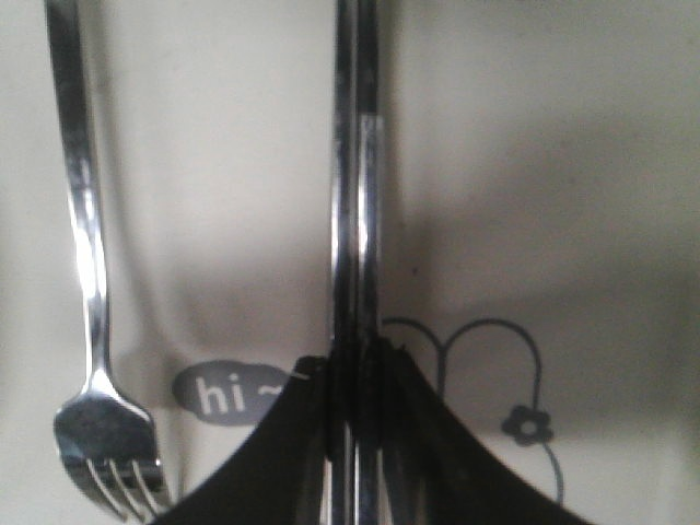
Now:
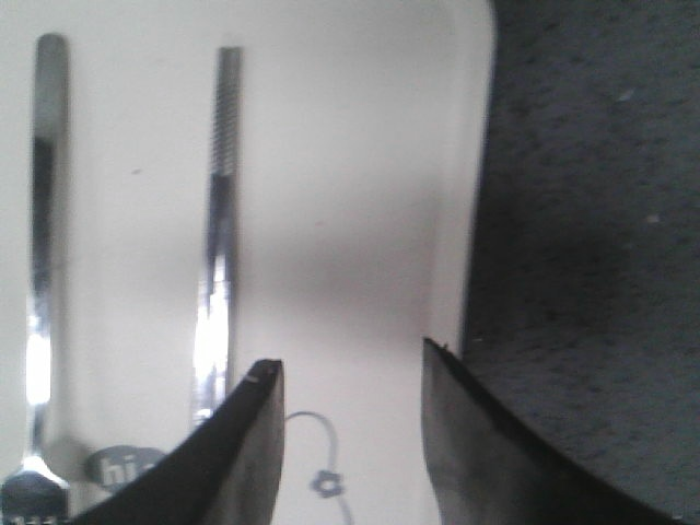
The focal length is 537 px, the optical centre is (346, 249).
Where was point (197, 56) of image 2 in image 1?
out of view
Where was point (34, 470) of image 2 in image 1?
[100, 397]
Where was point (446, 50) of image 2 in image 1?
out of view
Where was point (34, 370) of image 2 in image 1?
[85, 251]
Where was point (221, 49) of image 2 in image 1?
out of view
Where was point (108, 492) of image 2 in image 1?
[210, 425]
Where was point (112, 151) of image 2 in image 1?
out of view
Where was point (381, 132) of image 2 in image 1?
out of view
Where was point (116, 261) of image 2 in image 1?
[187, 75]
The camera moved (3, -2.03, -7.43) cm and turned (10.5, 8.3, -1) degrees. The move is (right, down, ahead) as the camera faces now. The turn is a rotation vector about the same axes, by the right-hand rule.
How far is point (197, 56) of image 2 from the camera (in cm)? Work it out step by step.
Same point in image 1: out of view, so can't triangulate
Estimated depth ≈ 17.7 cm
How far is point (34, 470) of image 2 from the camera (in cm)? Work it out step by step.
Same point in image 1: (100, 397)
Lens distortion: small
Without the rotation = (100, 397) rotated by (-10.5, -8.3, 1) degrees = (-29, 523)
Shift in x = -29 − 34 = -63 px
Pixels from centre = -29 − 346 = -375 px
Depth = (focal length × move right − pixels from centre × move ahead) / shift = (537 × 3 − (-375) × (-7.43)) / (-63) = (1611 − 2786.25) / (-63) = -1175.25 / (-63) = 18.7 cm
